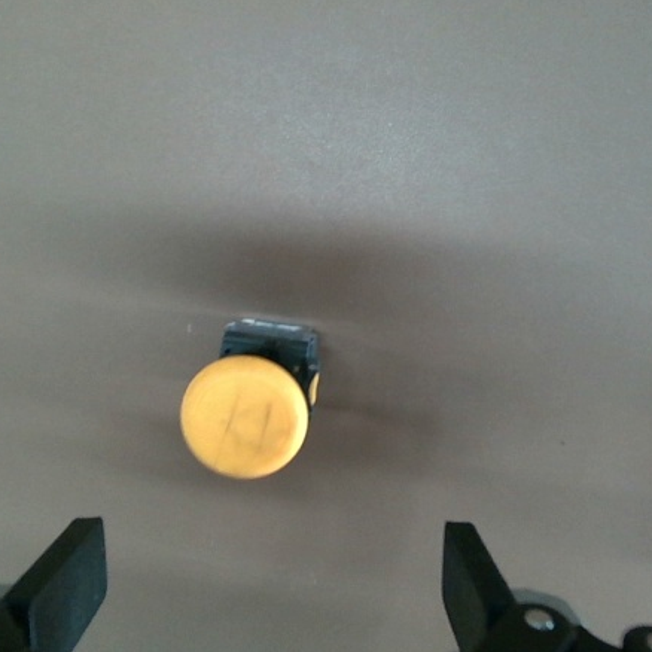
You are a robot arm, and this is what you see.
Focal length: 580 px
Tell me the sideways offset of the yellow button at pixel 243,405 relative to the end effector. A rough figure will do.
Probably 1 cm left.

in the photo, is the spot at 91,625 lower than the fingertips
Yes.

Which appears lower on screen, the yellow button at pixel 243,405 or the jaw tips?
In the picture, the jaw tips appear lower than the yellow button at pixel 243,405.

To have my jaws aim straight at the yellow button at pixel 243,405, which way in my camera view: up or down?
In the picture, up.

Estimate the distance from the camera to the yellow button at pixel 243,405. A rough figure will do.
17 cm, roughly.

